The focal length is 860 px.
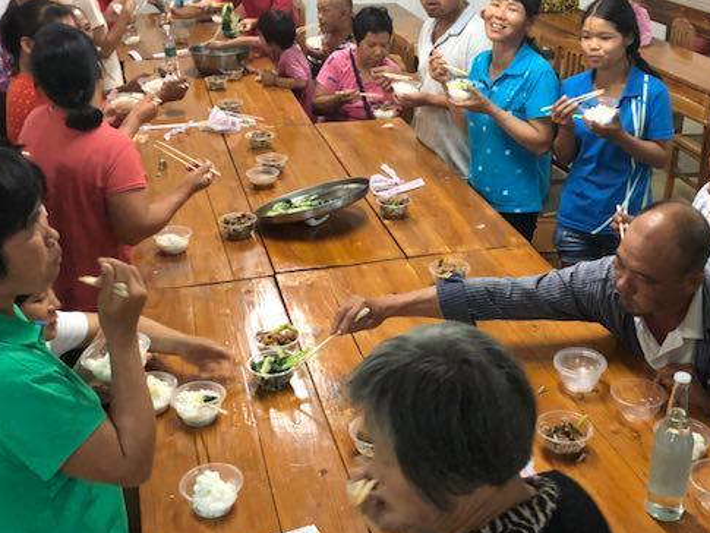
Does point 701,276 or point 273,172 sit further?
point 273,172

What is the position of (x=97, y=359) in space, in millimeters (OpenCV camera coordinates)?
(-606, 218, 2069)

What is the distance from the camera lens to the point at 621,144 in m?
3.02

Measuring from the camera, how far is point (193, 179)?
2752 millimetres

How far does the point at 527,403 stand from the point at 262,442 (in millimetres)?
1047

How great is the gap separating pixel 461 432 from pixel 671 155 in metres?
4.97

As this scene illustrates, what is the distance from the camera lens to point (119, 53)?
235 inches

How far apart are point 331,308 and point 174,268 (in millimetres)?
599

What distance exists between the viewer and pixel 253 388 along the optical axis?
7.11ft

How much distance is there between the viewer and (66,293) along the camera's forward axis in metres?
2.64

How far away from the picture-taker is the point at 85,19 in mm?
4002

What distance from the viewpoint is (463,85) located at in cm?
331

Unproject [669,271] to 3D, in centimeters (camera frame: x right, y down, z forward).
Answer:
(70, 1, 189)

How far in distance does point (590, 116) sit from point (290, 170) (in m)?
1.32

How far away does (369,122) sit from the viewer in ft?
13.9

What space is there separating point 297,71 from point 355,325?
305 cm

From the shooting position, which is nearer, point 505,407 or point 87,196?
point 505,407

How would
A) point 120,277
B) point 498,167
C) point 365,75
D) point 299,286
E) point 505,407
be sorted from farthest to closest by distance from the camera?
point 365,75 → point 498,167 → point 299,286 → point 120,277 → point 505,407

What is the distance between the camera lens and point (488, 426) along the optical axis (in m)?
1.00

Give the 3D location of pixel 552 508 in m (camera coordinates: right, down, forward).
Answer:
(0.24, 0.30, 1.05)

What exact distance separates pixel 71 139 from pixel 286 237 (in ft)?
2.81

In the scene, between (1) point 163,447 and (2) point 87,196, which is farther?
(2) point 87,196

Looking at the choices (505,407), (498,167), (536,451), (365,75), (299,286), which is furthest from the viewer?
(365,75)
